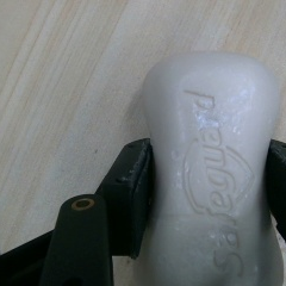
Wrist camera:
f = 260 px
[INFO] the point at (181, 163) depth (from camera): 0.072 m
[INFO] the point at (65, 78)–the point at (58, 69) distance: 0.005 m
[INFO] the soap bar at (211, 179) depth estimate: 0.069 m
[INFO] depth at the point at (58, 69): 0.127 m
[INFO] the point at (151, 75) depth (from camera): 0.084 m
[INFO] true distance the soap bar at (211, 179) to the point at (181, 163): 0.009 m
